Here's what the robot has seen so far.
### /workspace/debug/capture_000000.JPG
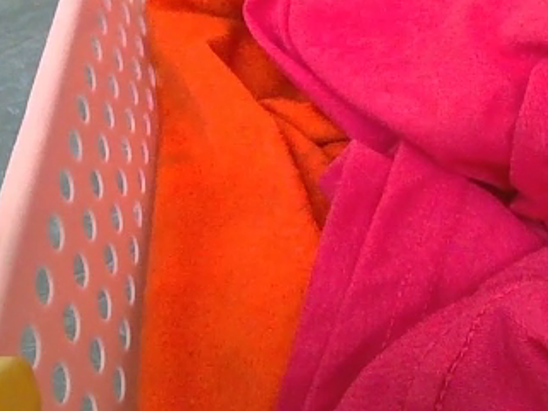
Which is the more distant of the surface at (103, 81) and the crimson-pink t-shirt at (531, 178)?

The surface at (103, 81)

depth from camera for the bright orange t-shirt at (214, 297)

18.5 cm

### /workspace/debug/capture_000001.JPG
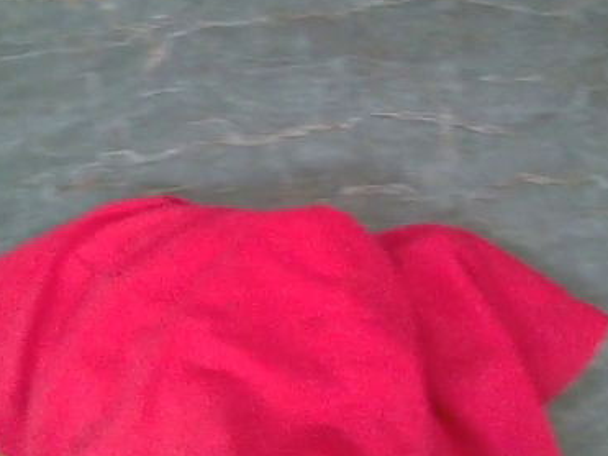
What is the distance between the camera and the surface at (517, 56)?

32.8 cm

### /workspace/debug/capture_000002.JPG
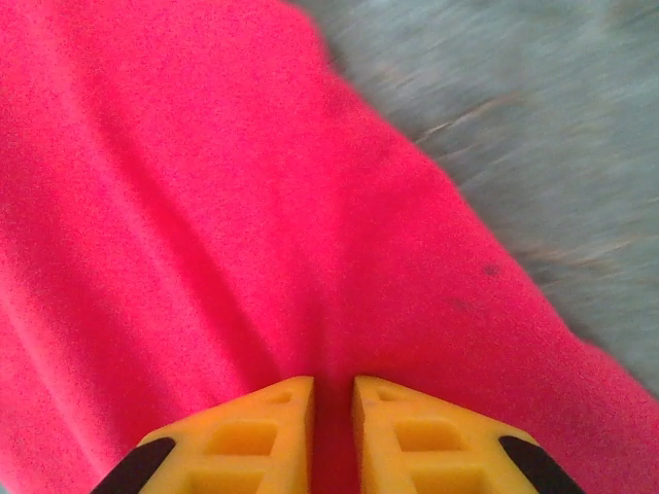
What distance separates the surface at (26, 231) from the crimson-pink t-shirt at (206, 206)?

5.5 cm

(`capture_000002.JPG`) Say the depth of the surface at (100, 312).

10.4 cm

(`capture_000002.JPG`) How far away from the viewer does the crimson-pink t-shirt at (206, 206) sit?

9.1 cm

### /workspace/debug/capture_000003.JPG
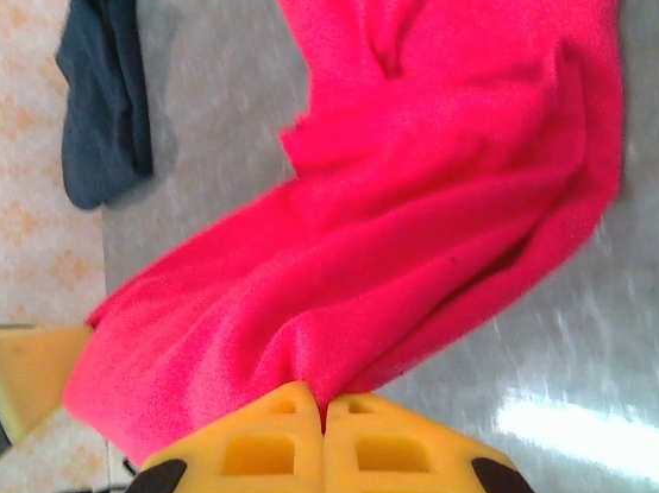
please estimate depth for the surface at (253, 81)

32.2 cm

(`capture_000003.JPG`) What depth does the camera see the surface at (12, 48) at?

61.5 cm

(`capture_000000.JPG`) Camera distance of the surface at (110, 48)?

22.3 cm

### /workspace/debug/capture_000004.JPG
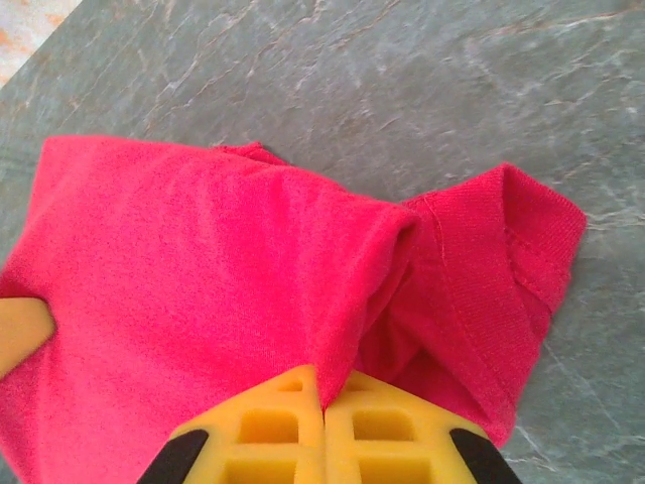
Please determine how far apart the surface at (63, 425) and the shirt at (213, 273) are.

8.9 cm

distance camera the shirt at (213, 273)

11.9 cm

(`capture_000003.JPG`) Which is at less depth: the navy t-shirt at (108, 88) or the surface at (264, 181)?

The surface at (264, 181)

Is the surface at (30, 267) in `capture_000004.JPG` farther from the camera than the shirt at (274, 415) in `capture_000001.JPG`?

No

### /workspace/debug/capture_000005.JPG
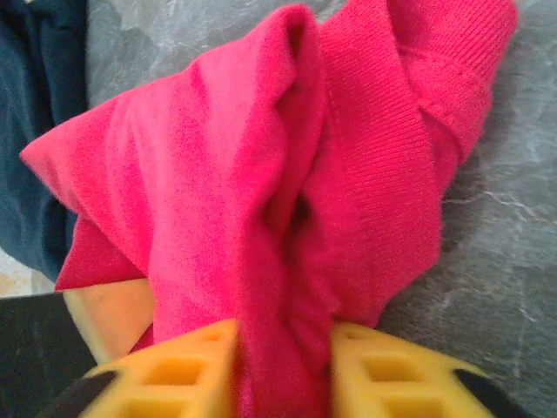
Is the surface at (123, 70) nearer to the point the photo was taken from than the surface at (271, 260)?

No

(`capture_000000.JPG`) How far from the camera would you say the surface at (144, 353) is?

18.6 cm

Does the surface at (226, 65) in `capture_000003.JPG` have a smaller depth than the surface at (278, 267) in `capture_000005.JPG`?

No

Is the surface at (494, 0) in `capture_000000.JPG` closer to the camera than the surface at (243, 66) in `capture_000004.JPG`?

Yes

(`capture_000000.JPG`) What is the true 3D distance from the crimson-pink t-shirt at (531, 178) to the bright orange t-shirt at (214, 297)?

8.9 cm

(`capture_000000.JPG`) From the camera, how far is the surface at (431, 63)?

18.0 cm

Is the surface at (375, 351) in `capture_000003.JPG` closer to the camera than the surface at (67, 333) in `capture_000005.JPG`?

Yes

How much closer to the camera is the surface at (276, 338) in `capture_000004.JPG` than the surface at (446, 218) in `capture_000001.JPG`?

20.0 cm

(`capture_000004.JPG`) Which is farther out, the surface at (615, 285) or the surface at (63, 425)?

The surface at (63, 425)

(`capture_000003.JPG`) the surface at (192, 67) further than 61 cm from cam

No

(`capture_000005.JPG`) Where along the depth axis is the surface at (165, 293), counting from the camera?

10.7 cm

